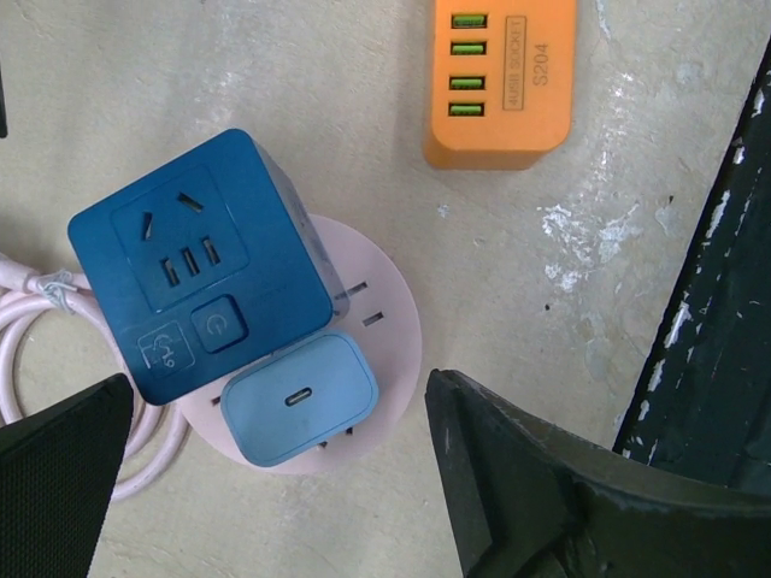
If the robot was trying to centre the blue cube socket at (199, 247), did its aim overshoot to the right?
Yes.

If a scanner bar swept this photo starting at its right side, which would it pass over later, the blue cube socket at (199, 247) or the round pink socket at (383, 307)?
The blue cube socket.

